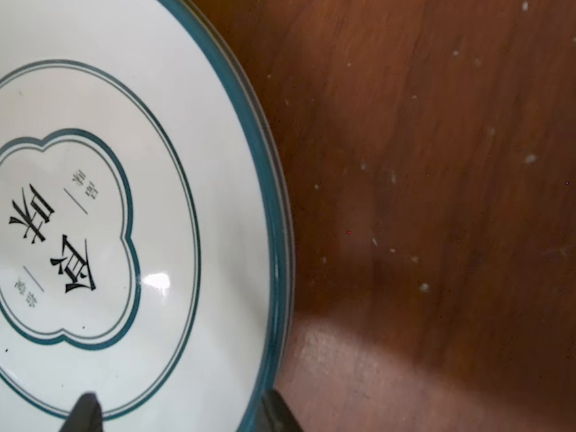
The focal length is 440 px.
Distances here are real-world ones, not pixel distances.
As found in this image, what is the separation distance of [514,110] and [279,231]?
0.068 m

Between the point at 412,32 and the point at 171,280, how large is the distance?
0.336 ft

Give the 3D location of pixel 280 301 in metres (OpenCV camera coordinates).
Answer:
(-0.004, 0.022, 0.131)

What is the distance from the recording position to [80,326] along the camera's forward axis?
6.33 inches

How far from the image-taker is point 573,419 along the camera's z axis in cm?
14.0

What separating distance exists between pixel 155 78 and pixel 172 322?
76 mm

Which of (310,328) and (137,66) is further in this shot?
(310,328)

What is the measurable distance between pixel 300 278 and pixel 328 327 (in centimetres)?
1.6

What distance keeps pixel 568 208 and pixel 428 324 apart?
0.045 meters

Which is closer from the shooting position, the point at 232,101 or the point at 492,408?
the point at 232,101

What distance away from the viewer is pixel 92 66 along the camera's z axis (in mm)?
137

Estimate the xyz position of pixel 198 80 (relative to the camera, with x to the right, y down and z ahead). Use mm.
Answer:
(-26, -37, 124)

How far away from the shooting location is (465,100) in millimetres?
133

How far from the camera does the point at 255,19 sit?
5.58 inches

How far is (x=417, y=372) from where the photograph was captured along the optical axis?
0.484 feet

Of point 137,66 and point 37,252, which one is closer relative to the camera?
point 137,66

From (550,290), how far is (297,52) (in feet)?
0.296

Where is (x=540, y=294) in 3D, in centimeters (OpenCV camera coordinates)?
(6.2, 1.8, 13.7)

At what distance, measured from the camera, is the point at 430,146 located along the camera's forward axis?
0.137m

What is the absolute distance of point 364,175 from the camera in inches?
5.60

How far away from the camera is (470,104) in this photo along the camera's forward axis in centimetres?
13.3
